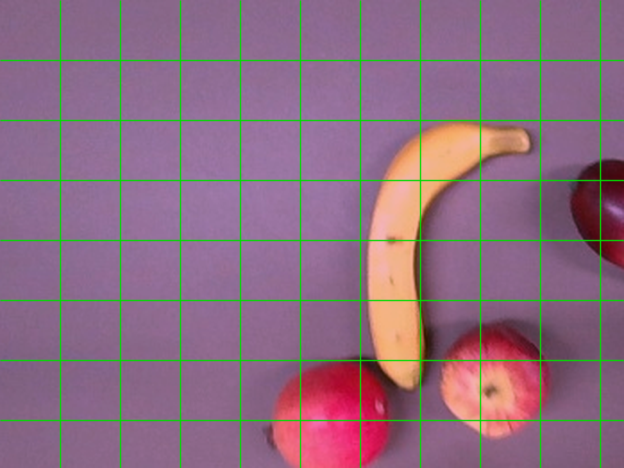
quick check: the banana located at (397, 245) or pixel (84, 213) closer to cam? the banana located at (397, 245)
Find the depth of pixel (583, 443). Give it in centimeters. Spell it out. forty-six centimetres
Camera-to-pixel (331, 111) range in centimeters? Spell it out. forty-nine centimetres
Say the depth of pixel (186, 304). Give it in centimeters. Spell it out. fifty-three centimetres
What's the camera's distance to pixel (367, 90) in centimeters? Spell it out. forty-nine centimetres
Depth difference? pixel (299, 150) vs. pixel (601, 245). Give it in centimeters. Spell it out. nine centimetres
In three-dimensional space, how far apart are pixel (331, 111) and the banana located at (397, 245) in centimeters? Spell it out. eleven centimetres
